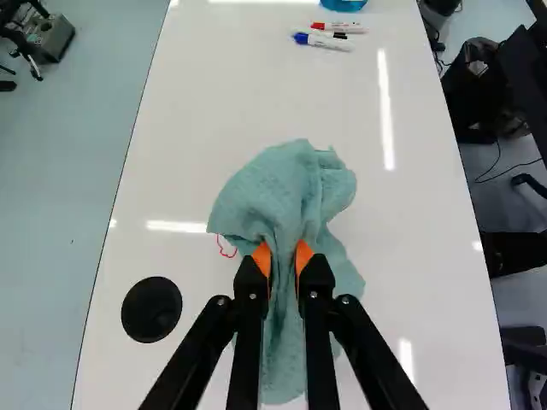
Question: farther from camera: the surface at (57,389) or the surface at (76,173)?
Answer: the surface at (76,173)

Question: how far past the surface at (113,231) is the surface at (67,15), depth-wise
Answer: 1.270 metres

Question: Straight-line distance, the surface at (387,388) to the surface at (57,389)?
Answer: 1.528 metres

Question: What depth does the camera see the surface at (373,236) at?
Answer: 0.326 metres

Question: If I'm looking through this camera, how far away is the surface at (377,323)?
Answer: 0.290 metres

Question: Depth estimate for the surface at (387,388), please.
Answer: 0.080 metres

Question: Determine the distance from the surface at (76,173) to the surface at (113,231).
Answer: 1.291 metres

